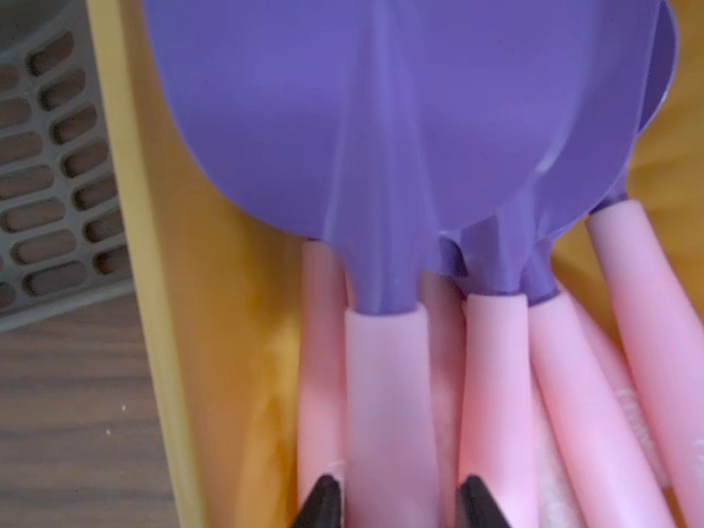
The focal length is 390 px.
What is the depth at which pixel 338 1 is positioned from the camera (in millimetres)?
77

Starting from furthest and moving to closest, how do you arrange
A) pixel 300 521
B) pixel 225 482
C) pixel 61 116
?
pixel 61 116
pixel 225 482
pixel 300 521

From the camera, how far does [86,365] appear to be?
0.16m

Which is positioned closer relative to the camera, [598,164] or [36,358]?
[598,164]

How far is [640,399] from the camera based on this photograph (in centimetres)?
11.6

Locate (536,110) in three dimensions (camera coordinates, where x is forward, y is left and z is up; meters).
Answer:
(0.085, -0.043, 0.033)

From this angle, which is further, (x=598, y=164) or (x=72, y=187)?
(x=72, y=187)

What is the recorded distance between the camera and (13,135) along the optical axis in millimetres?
144

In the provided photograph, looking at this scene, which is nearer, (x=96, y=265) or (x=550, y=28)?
(x=550, y=28)

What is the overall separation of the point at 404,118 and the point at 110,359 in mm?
138

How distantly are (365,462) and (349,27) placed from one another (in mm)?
83

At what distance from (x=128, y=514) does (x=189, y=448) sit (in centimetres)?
10.3

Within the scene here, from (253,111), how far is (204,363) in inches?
2.21

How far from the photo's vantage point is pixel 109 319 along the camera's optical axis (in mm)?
155

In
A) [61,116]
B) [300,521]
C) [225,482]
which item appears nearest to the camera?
[300,521]

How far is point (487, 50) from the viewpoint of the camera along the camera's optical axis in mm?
81

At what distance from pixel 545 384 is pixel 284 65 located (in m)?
0.10

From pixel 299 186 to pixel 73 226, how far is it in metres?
0.10

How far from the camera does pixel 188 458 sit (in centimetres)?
9.0

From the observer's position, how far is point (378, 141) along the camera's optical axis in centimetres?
8.2

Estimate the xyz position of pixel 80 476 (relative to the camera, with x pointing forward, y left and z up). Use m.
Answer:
(0.162, 0.100, -0.073)

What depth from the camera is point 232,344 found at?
11.5 centimetres

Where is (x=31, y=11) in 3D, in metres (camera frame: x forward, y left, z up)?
(0.128, 0.097, 0.073)
